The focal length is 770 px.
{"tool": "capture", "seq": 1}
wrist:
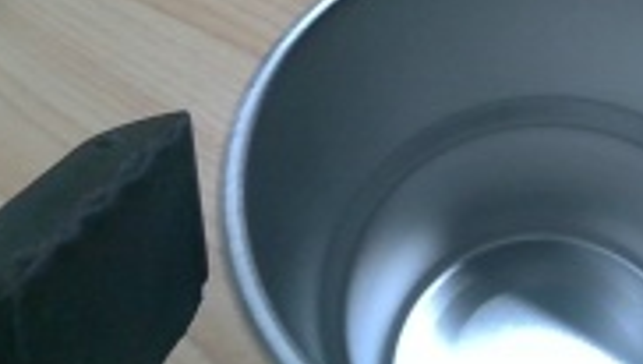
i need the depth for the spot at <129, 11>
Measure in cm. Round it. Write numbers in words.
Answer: Twenty-four centimetres
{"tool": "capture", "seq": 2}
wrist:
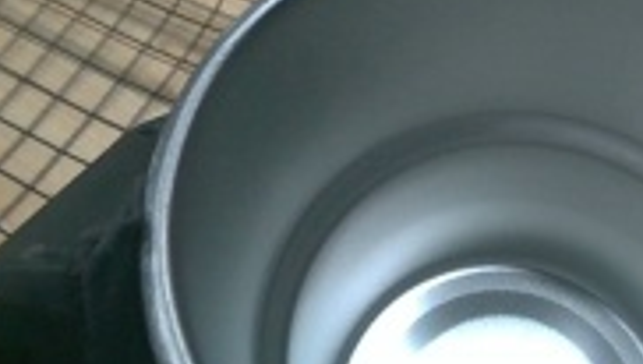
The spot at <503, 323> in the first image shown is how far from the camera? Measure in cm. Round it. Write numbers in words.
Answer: Thirteen centimetres
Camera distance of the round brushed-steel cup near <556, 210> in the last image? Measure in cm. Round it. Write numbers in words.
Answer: Twelve centimetres
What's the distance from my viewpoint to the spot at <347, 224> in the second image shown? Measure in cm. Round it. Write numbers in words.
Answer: Eleven centimetres
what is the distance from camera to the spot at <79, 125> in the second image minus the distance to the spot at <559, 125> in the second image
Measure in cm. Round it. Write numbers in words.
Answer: Twelve centimetres
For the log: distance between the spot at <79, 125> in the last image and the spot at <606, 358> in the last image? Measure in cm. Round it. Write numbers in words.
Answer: Seventeen centimetres
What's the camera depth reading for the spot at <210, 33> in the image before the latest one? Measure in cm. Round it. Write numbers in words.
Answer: Twenty-three centimetres
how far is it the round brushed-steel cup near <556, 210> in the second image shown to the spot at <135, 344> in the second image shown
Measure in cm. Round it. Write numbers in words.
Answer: Seven centimetres
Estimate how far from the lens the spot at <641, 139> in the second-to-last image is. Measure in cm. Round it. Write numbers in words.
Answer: Eleven centimetres
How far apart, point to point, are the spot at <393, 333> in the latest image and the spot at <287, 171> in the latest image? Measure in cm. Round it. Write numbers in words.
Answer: Four centimetres
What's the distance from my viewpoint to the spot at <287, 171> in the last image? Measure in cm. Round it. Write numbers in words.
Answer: Ten centimetres
